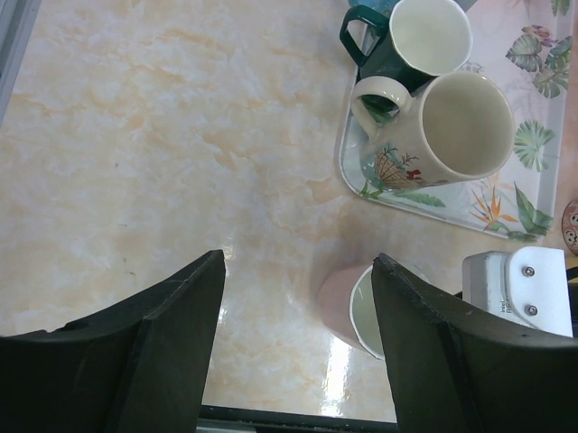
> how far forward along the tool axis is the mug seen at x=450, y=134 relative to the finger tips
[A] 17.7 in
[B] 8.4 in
[B] 8.4 in
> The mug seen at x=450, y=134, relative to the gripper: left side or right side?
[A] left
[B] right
[B] right
